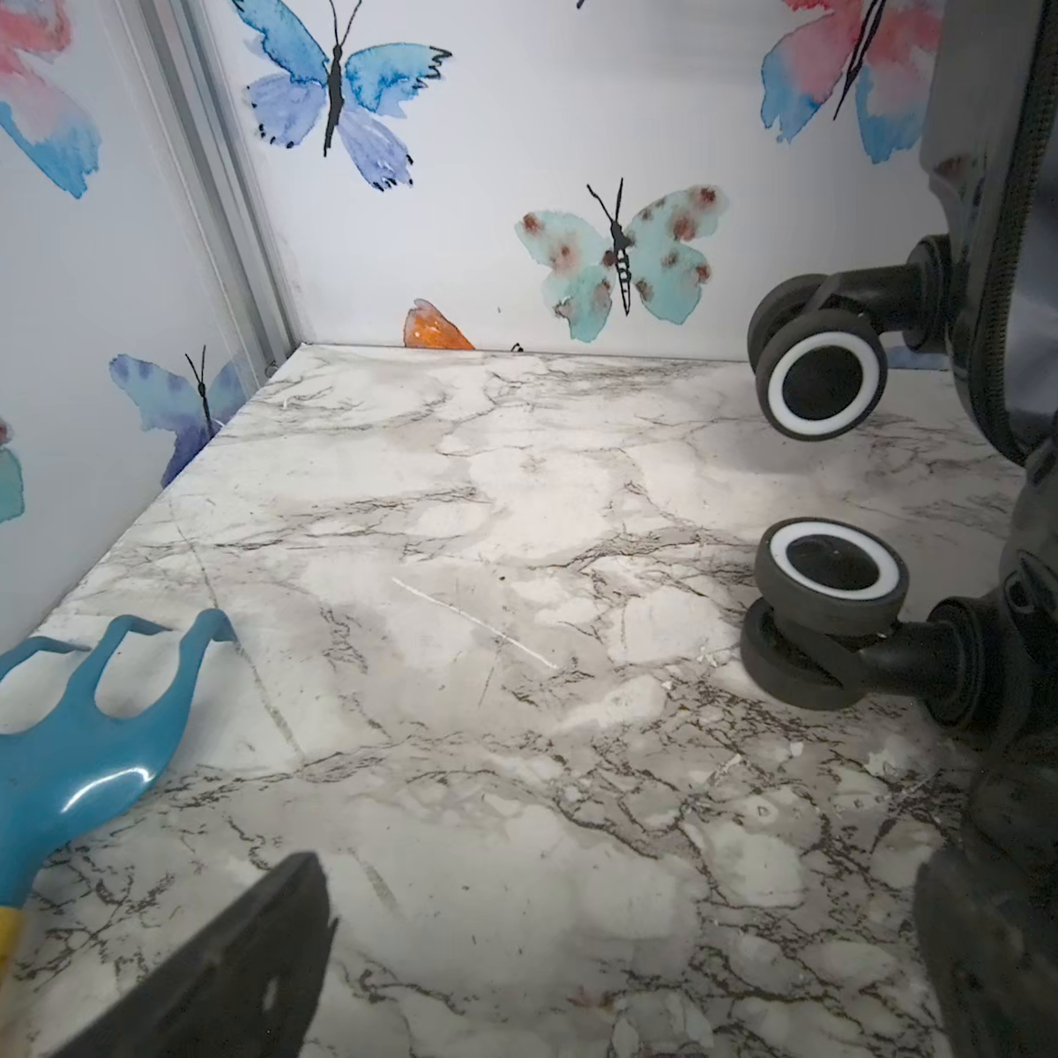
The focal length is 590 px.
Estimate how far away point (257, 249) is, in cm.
42.1
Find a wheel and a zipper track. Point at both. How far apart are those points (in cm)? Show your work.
Wheel: pixel (824, 358), depth ≈ 24.4 cm
Zipper track: pixel (1041, 85), depth ≈ 14.8 cm
Difference across the image ≈ 4.2 cm
Depth difference = 24.4 - 14.8 = 9.6 cm
Straight-line distance = sqrt(difference across the image^2 + depth difference^2) = sqrt(4.2^2 + 9.6^2) = 10.5 cm
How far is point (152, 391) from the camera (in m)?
0.367
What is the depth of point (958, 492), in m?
0.329
